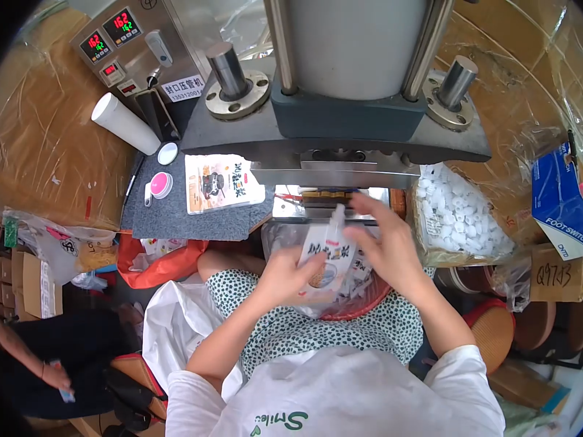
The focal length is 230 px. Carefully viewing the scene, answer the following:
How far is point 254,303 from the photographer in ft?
0.935

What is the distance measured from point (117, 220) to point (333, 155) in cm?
52.1

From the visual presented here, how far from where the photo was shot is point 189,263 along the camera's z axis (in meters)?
0.588

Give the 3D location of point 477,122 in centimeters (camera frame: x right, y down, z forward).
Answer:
(15.5, -8.3, 12.7)

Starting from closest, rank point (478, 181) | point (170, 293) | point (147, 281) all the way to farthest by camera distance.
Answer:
point (478, 181) < point (170, 293) < point (147, 281)

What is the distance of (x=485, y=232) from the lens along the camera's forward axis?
0.915 feet

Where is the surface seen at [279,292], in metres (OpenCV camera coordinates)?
(-0.016, 0.099, 0.288)

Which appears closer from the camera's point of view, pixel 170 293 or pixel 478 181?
pixel 478 181

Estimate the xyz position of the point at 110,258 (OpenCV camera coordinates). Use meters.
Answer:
(-0.521, 0.111, 0.477)

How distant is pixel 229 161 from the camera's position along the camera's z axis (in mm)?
429

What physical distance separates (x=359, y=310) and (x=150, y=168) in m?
0.636

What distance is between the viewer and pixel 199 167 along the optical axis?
42.9 cm

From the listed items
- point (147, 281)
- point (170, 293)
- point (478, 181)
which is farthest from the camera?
point (147, 281)

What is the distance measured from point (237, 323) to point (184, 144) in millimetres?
239

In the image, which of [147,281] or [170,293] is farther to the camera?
[147,281]

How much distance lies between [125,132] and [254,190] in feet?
1.164

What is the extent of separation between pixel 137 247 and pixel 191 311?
345 millimetres

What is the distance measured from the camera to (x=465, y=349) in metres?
0.210

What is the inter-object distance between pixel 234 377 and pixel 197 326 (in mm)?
171

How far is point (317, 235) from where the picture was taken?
31.6cm

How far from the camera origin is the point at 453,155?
0.130 metres

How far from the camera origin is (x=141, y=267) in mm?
609
